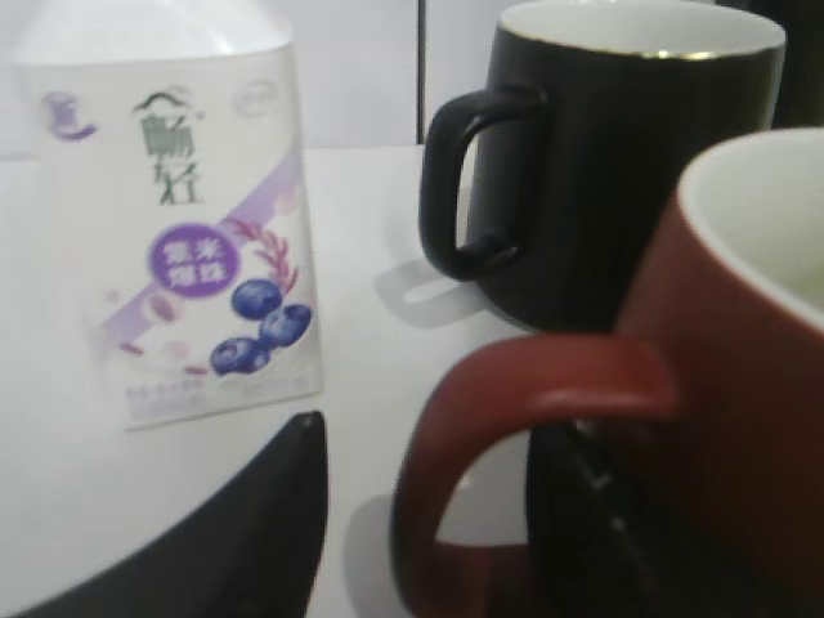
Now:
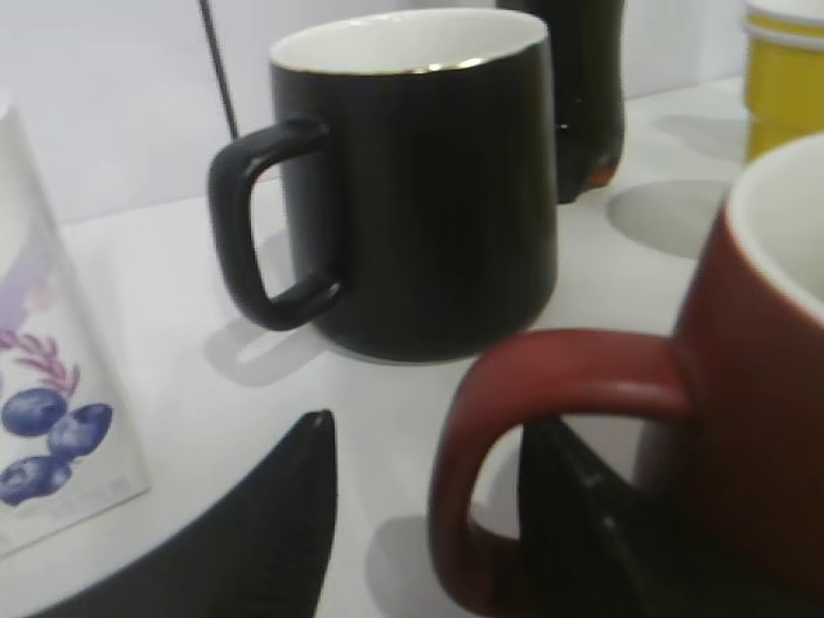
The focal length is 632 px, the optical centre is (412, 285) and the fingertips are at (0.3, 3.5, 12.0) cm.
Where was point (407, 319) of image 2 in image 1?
[571, 296]
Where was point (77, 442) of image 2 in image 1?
[281, 334]
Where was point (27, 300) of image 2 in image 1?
[277, 203]
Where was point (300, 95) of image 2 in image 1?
[526, 63]
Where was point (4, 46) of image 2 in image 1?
out of view
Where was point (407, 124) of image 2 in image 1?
[621, 106]
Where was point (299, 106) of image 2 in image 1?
[522, 73]
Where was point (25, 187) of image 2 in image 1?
[294, 107]
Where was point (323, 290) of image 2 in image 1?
[503, 250]
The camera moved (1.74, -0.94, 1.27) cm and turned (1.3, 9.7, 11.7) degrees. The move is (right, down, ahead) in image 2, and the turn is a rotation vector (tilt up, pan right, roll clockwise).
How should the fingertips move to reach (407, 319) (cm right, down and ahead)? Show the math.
Match in image 1: (571, 296)
Lens distortion: small
Corrected for the turn = (571, 296) rotated by (-1.3, -9.7, -11.7) degrees = (462, 289)
Parallax in x = 462 − 407 = 55 px
Pixels from centre = 462 − 412 = 50 px
Depth = (focal length × move right − pixels from centre × move ahead) ÷ parallax = (632 × 1.74 − 50 × 1.27) ÷ 55 = (1099.68 − 63.5) ÷ 55 = 1036.18 ÷ 55 = 18.8 cm
Right of the camera = (x − centre x) × depth ÷ focal length = (407 − 412) × 18.8 ÷ 632 = -0.1 cm
Down from the camera = (y − centre y) × depth ÷ focal length = (319 − 285) × 18.8 ÷ 632 = 1.0 cm
From the fingertips = (right, down, depth) − fingertips = (-0.1, 1.0, 18.8) − (0.3, 3.5, 12.0) = (-0.4, -2.5, 6.8) cm
Between the fingers? no
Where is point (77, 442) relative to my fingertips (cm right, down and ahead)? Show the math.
Match in image 1: (281, 334)
Lens distortion: small
Corrected for the turn = (281, 334) rotated by (-1.3, -9.7, -11.7) degrees = (180, 389)
Parallax in x = 180 − 77 = 103 px
Pixels from centre = 180 − 412 = -232 px
Depth = (focal length × move right − pixels from centre × move ahead) ÷ parallax = (632 × 1.74 − (-232) × 1.27) ÷ 103 = (1099.68 − (-294.64)) ÷ 103 = 1394.32 ÷ 103 = 13.5 cm
Right of the camera = (x − centre x) × depth ÷ focal length = (77 − 412) × 13.5 ÷ 632 = -7.2 cm
Down from the camera = (y − centre y) × depth ÷ focal length = (442 − 285) × 13.5 ÷ 632 = 3.4 cm
From the fingertips = (right, down, depth) − fingertips = (-7.2, 3.4, 13.5) − (0.3, 3.5, 12.0) = (-7.5, -0.1, 1.5) cm
Between the fingers? no
